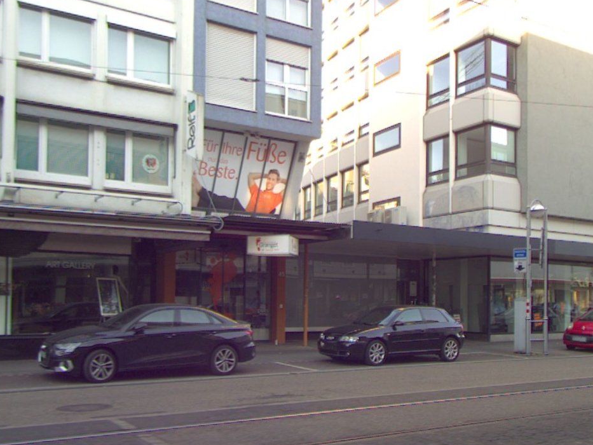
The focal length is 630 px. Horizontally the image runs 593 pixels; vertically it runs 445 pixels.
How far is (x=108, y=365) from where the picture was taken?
11.7 m

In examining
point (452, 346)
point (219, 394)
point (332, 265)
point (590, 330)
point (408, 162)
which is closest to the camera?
point (219, 394)

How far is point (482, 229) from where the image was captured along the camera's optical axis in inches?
843

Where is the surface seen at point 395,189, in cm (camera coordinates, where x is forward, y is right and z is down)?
(2858, 440, -140)

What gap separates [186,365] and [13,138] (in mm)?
7090

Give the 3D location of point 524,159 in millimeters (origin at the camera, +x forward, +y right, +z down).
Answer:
(25338, 8861, -2318)

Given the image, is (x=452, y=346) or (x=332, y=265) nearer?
(x=452, y=346)

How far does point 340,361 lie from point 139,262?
7567 millimetres

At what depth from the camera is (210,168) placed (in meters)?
19.2

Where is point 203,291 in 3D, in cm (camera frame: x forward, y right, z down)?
(2421, -365, 259)

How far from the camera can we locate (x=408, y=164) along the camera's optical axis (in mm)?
27933

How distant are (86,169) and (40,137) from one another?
133 cm

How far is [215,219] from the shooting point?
1596cm

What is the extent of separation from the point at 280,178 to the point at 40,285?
1722cm

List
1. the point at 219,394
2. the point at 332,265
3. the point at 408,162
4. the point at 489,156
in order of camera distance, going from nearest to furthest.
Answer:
the point at 219,394
the point at 332,265
the point at 489,156
the point at 408,162

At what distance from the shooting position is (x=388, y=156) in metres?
29.2

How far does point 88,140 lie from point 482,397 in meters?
11.9

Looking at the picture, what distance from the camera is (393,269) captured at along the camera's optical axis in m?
24.9

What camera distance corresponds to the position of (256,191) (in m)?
20.3

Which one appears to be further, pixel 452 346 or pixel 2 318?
pixel 452 346

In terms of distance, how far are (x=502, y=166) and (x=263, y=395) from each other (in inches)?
758

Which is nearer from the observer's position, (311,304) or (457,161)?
(311,304)

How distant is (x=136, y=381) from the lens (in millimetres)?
11125
